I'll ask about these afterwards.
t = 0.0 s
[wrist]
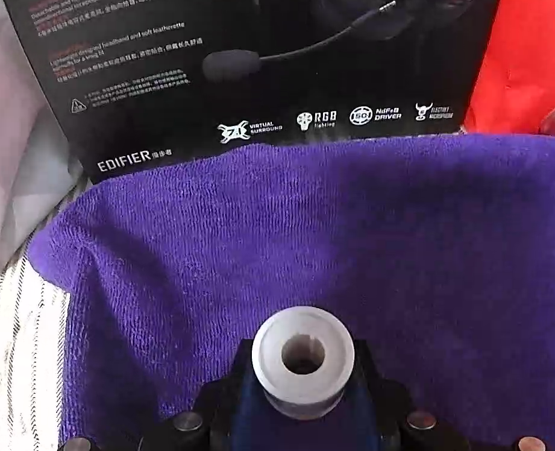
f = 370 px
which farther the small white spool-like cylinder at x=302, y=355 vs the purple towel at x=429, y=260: The purple towel
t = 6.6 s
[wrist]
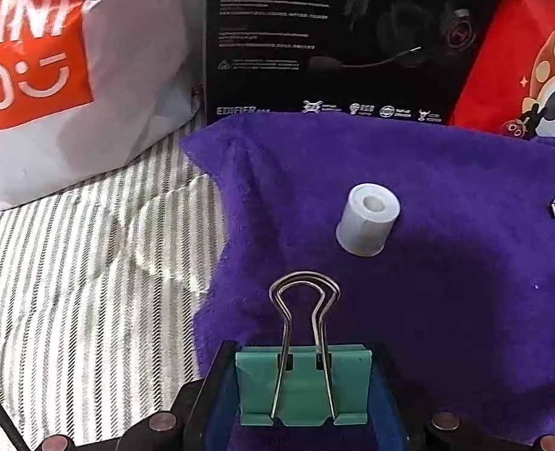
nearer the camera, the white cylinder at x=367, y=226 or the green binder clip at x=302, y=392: The green binder clip
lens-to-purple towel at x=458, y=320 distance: 7 inches
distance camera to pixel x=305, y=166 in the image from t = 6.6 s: 9 inches
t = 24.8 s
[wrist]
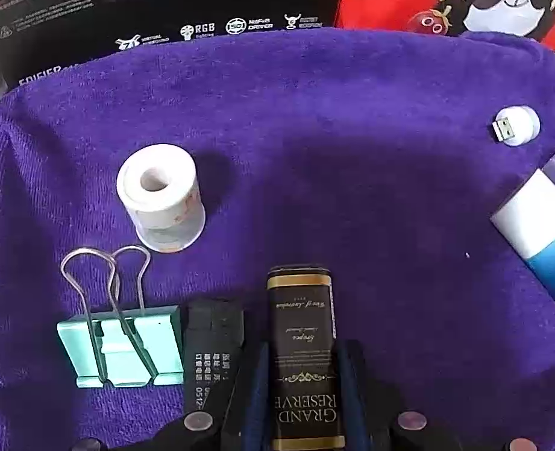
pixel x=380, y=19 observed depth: 8 inches
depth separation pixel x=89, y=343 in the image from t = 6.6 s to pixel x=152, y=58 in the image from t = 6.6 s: 1 inch
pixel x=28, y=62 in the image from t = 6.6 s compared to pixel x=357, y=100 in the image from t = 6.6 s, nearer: Pixel x=28, y=62 in the image from t = 6.6 s
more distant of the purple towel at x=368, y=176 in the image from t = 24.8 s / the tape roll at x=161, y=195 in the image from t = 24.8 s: The purple towel
